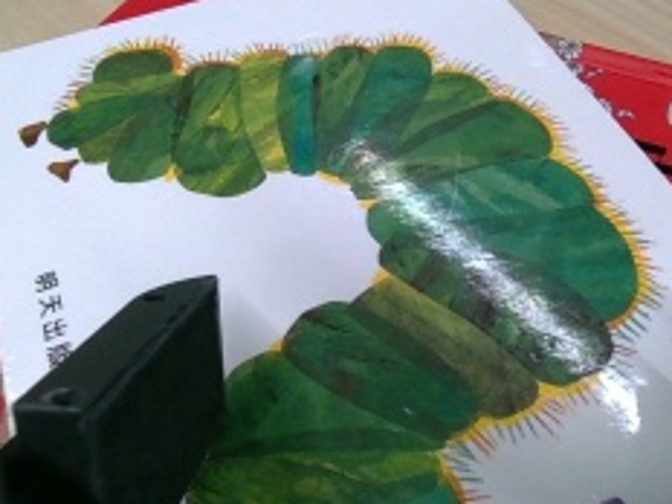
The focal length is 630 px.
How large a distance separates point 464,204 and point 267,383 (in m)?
0.051

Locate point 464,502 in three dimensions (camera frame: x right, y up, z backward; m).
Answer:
(0.019, -0.037, -0.091)

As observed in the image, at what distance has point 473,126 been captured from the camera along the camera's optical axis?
132 mm

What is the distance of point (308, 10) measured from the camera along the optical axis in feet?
0.523

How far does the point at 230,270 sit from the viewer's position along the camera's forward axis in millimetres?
107

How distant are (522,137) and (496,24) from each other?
3.8cm

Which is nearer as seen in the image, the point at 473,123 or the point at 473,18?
the point at 473,123

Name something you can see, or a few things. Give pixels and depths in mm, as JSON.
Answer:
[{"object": "caterpillar book", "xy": [366, 210], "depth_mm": 123}]

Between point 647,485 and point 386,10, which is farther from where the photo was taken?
point 386,10

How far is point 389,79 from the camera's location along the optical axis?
14.2 centimetres

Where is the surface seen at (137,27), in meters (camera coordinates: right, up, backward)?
(-0.048, 0.055, -0.160)

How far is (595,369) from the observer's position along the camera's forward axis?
10.0cm

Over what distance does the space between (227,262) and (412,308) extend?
0.107 ft

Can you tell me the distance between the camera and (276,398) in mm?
103

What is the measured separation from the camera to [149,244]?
11.2 centimetres

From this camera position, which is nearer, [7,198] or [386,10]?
[7,198]

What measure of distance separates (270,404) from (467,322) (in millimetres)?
36

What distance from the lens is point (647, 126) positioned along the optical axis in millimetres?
149
